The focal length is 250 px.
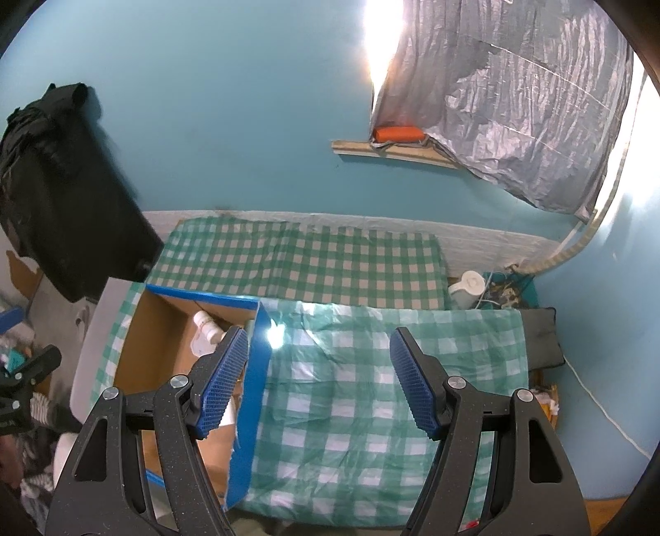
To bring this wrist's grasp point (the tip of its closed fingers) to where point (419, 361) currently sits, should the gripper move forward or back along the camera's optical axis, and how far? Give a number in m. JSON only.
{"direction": "back", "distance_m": 0.041}

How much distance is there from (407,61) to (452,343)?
2.234 ft

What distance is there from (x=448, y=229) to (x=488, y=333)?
0.62 m

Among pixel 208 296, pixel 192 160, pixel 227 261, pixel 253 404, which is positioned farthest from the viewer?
pixel 227 261

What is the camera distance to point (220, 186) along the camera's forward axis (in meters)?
0.91

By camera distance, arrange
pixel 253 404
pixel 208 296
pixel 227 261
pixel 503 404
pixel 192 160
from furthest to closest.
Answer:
pixel 227 261 > pixel 192 160 > pixel 208 296 > pixel 253 404 > pixel 503 404

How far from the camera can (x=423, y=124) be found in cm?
64.8

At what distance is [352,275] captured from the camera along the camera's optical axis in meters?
0.88

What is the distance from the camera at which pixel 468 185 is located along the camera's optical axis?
72.5cm

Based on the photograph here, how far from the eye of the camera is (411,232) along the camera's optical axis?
94.2cm

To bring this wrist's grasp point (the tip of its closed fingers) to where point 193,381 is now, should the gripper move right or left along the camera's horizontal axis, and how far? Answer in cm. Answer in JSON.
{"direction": "left", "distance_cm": 4.6}

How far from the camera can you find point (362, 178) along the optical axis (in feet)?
2.61

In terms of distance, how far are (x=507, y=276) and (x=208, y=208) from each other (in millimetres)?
1499

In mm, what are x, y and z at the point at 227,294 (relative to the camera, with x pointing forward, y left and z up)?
(867, 329, -98)

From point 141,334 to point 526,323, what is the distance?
73.4cm

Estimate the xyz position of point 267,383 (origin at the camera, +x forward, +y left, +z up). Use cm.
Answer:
(38.0, 8.5, -19.1)

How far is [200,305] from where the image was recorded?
1.287 ft

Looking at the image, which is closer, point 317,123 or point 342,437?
point 342,437

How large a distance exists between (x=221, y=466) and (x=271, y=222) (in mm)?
871

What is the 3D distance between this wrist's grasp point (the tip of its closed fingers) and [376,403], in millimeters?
300

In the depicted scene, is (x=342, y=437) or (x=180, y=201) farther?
(x=180, y=201)

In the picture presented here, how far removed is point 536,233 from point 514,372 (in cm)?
83.4

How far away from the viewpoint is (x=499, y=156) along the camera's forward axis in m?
0.55

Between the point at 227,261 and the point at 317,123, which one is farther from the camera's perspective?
the point at 227,261

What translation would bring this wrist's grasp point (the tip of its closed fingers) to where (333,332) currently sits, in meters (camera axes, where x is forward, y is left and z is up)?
(0.296, -0.023, -0.075)

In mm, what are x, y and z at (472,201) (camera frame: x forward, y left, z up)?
(775, -552, 234)

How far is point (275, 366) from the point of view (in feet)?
1.30
